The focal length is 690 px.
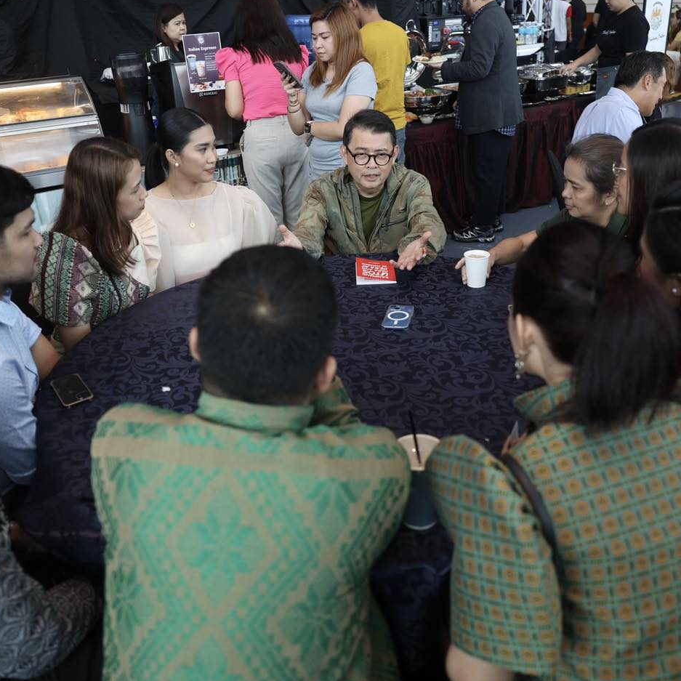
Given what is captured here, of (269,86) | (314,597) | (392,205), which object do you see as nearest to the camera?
(314,597)

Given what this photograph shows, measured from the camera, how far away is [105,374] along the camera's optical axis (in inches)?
67.8

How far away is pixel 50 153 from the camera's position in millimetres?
3887

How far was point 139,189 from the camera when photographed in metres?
2.25

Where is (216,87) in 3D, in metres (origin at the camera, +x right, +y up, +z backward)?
(-0.76, 1.55, -4.20)

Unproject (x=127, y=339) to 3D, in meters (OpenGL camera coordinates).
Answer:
(-0.59, 0.00, -1.90)

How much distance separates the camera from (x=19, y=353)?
1.72m

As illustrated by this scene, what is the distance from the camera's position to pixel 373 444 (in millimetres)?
987

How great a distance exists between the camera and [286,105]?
12.4 feet

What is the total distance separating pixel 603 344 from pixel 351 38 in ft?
9.49

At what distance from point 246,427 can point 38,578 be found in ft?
2.58

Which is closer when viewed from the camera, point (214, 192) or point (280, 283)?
point (280, 283)

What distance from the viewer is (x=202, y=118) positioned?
8.75 ft

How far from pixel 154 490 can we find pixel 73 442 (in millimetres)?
639

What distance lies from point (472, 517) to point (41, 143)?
3729 mm

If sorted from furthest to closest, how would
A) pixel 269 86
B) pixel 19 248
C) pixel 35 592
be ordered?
pixel 269 86, pixel 19 248, pixel 35 592

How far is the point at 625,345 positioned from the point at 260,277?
0.49m

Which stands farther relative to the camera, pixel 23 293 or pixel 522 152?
pixel 522 152

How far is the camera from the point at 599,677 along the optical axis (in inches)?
38.9

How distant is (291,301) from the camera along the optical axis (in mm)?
936

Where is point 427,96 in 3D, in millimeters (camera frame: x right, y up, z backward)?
(572, 1601, -4495)

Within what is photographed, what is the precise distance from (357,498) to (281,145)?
3.26 meters
